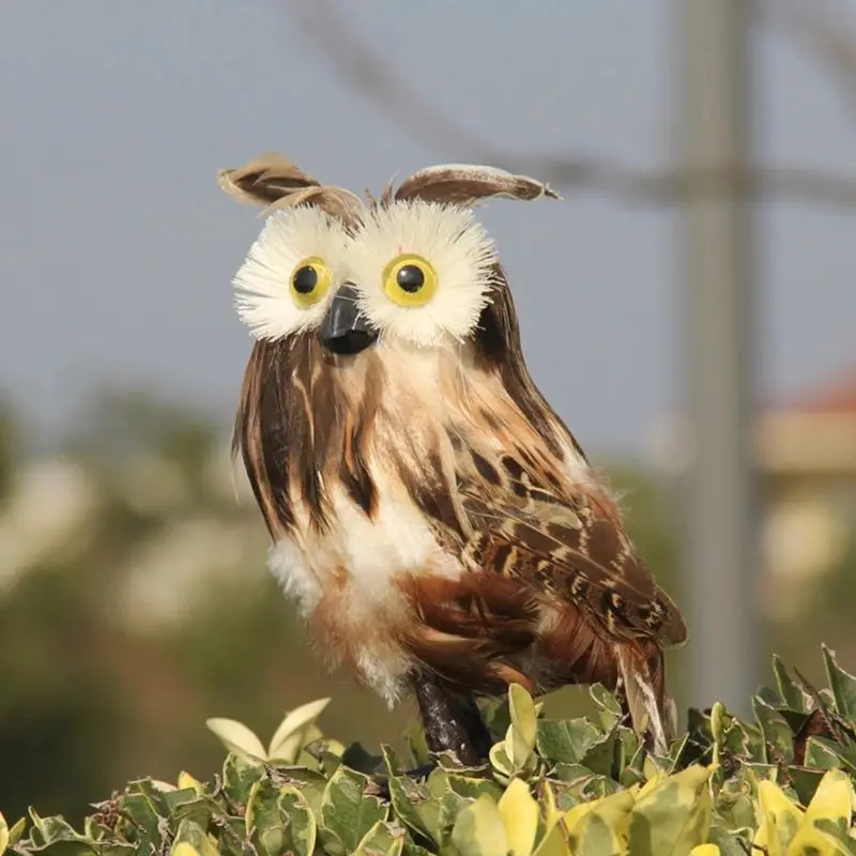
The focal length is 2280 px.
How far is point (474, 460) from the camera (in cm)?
96.0
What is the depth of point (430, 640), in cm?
96.3
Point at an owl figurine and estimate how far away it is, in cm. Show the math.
Position in the image: (429, 459)
Endpoints: (279, 155), (656, 750)
Span in pixels = √((656 - 279)² + (750 - 155)²) = 704 px
Physical span ≈ 30.0 cm
Depth = focal length × physical span / span in pixels = 2280 × 30.0 / 704 = 97.2 cm
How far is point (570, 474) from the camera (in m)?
0.981
